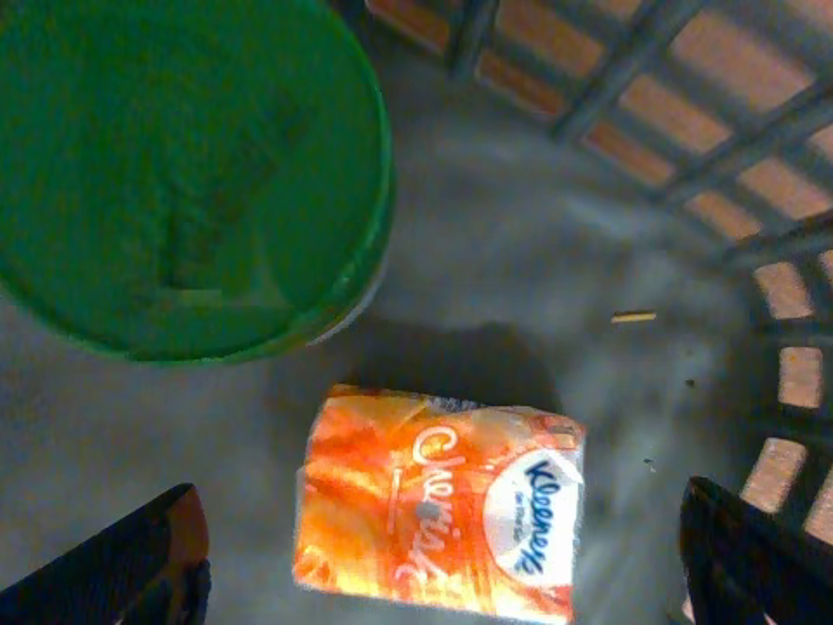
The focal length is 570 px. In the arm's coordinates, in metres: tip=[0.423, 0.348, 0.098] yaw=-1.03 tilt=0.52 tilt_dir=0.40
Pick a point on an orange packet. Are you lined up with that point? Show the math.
Orange packet: at (441, 478)
Going straight down, the gripper lands at: (426, 454)
Offset right in the picture ≈ 0.004 m
Offset up in the picture ≈ -0.006 m
Picture right, in the arm's axes = (cos(yaw), sin(yaw)) = (cos(-1.03), sin(-1.03)) = (0.515, -0.857)
Picture up, in the arm's axes = (-sin(yaw), cos(yaw)) = (0.857, 0.515)
Move = offset right × picture right + offset up × picture up = 0.004 × (0.515, -0.857) + (-0.006) × (0.857, 0.515) = (-0.003, -0.007) m
Goal = tip + move = (0.423, 0.348) + (-0.003, -0.007) = (0.420, 0.341) m
Distance to move = √((-0.003)² + (-0.007)²) = 0.008 m
Lined up (within 0.02 m)? 0.008 < 0.02, so yes
